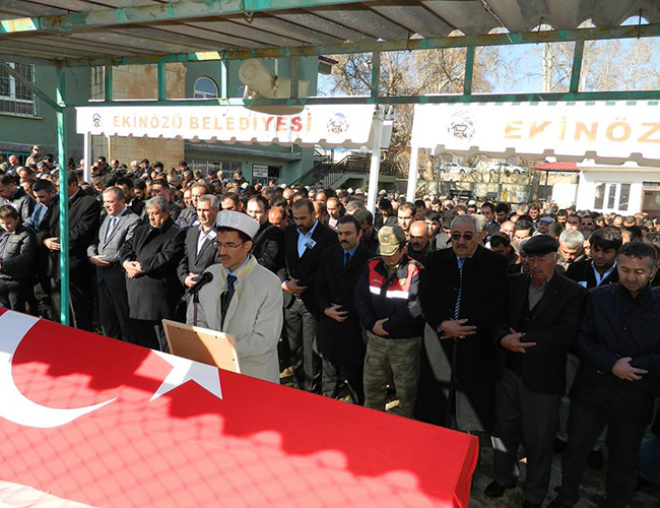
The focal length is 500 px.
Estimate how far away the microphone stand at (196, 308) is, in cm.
297.7
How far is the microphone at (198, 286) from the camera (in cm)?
277.0
